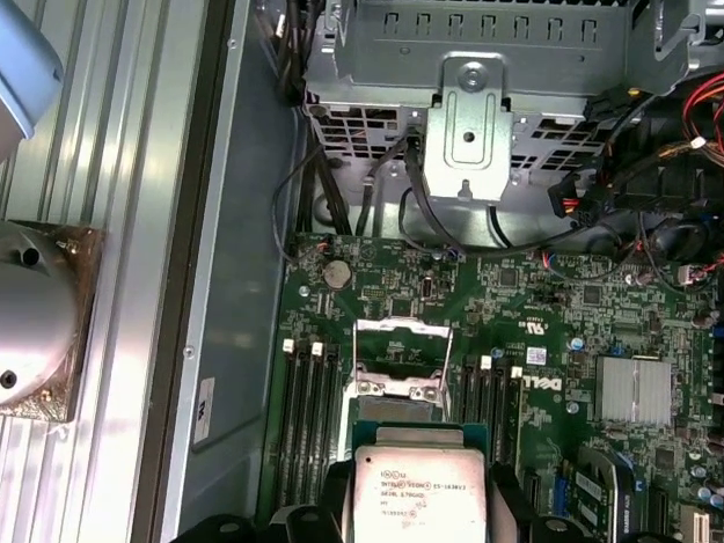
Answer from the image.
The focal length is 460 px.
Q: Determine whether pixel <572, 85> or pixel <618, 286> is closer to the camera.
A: Pixel <572, 85> is closer.
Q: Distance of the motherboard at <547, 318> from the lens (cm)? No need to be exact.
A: Approximately 32 centimetres.
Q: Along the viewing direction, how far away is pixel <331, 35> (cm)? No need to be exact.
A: I'd estimate 25 centimetres.
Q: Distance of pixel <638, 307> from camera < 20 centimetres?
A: No
